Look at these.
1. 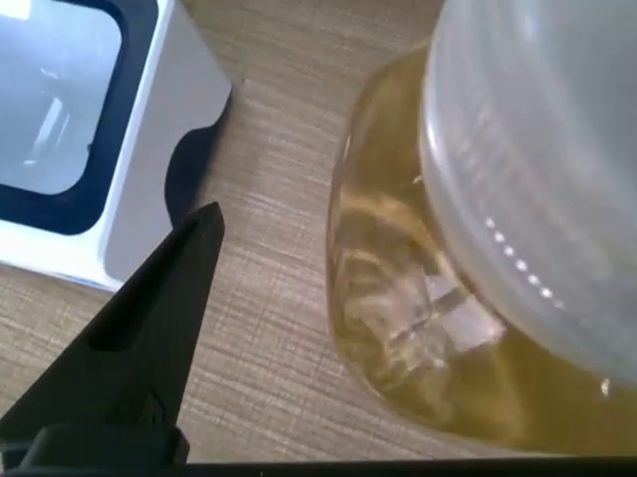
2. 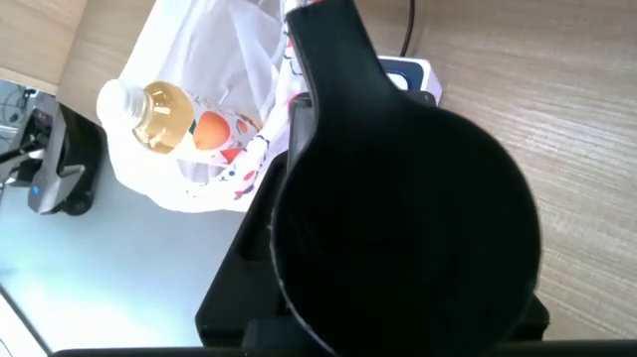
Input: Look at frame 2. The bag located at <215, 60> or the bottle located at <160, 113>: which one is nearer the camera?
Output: The nearer one is the bottle.
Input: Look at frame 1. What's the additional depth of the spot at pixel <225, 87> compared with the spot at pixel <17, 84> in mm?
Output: Something like 37mm.
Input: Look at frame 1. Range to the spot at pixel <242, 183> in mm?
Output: Roughly 198mm from the viewpoint.
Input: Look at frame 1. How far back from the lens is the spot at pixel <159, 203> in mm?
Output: Approximately 159mm.
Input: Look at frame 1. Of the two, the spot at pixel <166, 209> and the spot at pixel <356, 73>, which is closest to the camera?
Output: I'd say the spot at pixel <166, 209>.
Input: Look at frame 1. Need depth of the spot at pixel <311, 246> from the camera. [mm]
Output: It's about 188mm away.
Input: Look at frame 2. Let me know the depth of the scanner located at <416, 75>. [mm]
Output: 254mm or so.
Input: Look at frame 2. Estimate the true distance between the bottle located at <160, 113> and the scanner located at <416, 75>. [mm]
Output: Estimated: 213mm.
